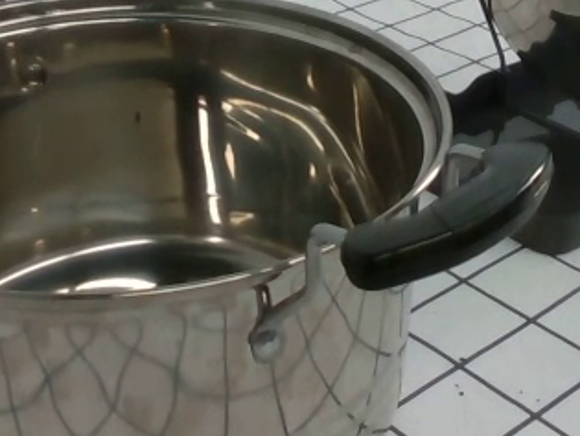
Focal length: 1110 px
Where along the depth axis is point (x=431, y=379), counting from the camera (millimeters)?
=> 475
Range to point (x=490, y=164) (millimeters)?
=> 323
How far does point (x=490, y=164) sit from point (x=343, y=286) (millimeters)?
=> 60
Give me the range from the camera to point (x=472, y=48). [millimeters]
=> 772
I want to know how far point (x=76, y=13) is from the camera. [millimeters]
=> 481
